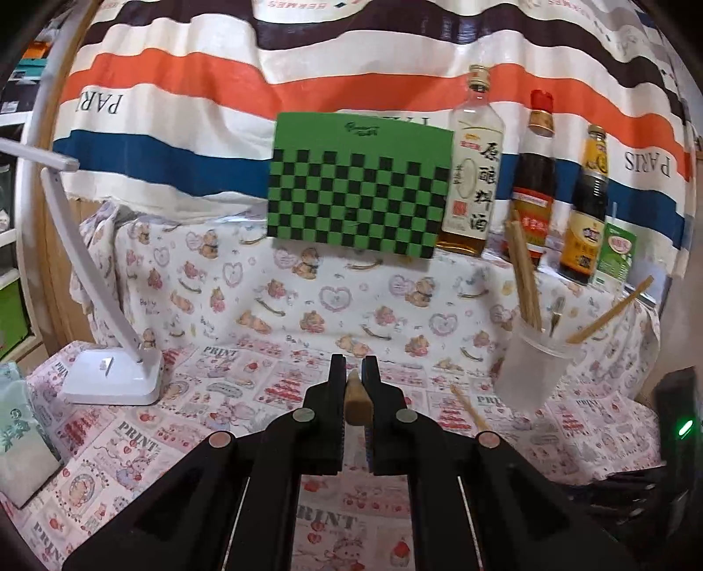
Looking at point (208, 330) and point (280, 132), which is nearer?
point (280, 132)

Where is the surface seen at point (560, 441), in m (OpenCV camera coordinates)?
(0.235, 0.165, 0.198)

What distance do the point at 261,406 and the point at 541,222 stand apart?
1.262ft

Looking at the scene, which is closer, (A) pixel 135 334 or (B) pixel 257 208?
(A) pixel 135 334

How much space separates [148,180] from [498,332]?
49.8cm

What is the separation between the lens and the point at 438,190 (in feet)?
0.762

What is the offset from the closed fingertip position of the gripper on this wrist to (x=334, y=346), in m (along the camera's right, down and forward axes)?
(-0.020, 0.031, 0.202)

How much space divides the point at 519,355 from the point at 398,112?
1.184 ft

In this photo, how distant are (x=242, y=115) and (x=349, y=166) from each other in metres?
0.172

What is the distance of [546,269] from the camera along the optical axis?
324mm

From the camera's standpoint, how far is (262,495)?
46 mm

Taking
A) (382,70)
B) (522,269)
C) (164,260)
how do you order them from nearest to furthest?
(522,269)
(382,70)
(164,260)

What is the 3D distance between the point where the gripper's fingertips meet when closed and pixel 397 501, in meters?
0.127

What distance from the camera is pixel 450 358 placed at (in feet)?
1.069

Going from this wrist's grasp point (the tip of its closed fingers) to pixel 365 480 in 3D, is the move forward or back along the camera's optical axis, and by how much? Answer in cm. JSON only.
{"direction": "forward", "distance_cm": 4.2}

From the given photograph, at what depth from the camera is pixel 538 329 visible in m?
0.225

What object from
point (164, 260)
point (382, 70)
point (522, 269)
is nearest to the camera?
point (522, 269)

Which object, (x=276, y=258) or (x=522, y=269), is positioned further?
(x=276, y=258)

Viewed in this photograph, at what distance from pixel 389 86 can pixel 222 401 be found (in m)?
0.424

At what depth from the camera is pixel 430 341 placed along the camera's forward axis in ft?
1.046

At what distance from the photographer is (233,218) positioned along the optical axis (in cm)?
32.3

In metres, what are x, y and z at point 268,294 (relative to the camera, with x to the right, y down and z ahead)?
(-0.097, 0.002, 0.313)

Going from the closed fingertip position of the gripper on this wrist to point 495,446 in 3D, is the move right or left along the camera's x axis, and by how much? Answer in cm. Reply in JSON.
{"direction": "right", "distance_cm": 4.2}

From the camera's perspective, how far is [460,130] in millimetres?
250

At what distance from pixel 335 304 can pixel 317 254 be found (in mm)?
61

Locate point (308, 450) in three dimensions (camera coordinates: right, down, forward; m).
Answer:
(-0.012, 0.046, 0.069)

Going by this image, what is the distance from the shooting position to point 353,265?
0.290 meters
